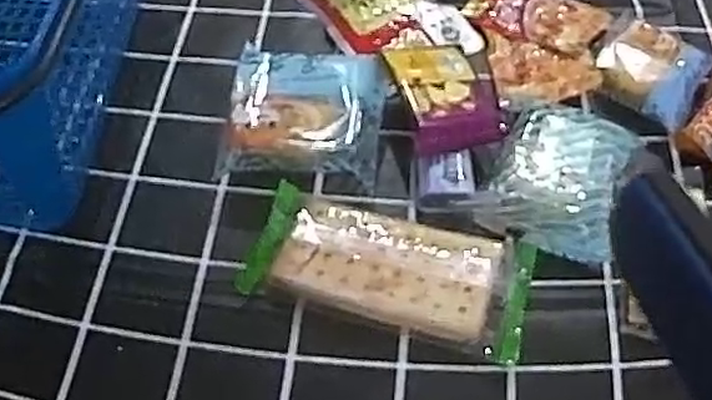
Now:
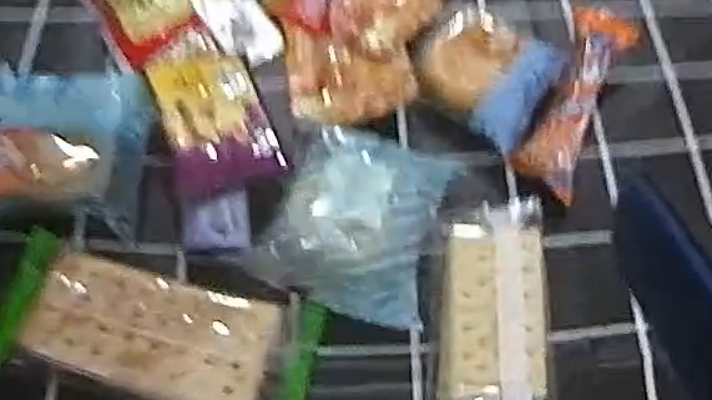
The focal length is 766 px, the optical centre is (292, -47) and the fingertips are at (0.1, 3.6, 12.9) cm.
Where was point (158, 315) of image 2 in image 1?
[400, 249]
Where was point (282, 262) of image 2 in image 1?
[507, 204]
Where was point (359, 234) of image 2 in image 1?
[575, 179]
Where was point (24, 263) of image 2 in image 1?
[274, 210]
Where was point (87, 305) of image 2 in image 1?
[335, 242]
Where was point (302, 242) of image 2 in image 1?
[524, 188]
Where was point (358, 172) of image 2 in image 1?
[566, 134]
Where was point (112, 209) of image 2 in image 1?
[358, 164]
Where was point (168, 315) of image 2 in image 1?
[409, 249]
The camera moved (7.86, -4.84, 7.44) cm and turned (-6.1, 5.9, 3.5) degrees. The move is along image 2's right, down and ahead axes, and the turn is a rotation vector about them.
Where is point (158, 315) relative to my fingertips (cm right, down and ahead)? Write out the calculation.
Same point in image 1: (400, 249)
Lens distortion: too large to triangulate
Depth by eye ≈ 29.1 cm
Right of the camera ≈ -5.6 cm
Down from the camera ≈ 15.2 cm
Offset = (right, down, depth) - fingertips = (-5.6, 15.2, 29.1) - (0.1, 3.6, 12.9) = (-5.7, 11.6, 16.2) cm
Would closing now pinch that exact spot? no
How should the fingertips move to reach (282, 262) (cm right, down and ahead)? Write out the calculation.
Same point in image 1: (507, 204)
Lens distortion: significant, but it mostly cancels in the depth
Corrected for the turn = (507, 204) rotated by (6.1, -5.9, -3.5) degrees = (431, 101)
Shift in y = 101 - 262 = -161 px
Pixels from centre = 101 - (-47) = 148 px
Depth = (focal length × move down - pixels from centre × move ahead) / shift = (766 × (-4.84) - 148 × 7.44) / (-161) = (-3707.44 - 1101.12) / (-161) = -4808.56 / (-161) = 29.9 cm
Right of the camera ≈ -0.4 cm
Down from the camera ≈ 12.8 cm
Offset = (right, down, depth) - fingertips = (-0.4, 12.8, 29.9) - (0.1, 3.6, 12.9) = (-0.5, 9.2, 17.0) cm
Would closing now pinch that exact spot? no
